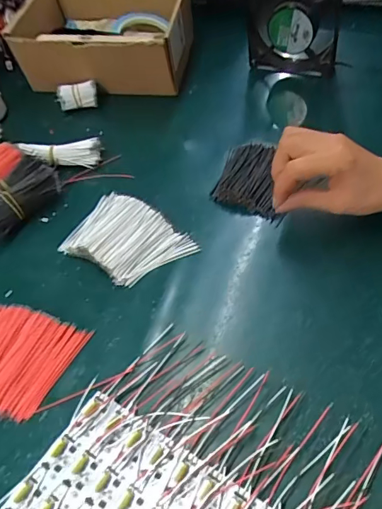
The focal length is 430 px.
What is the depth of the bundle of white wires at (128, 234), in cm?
45.5
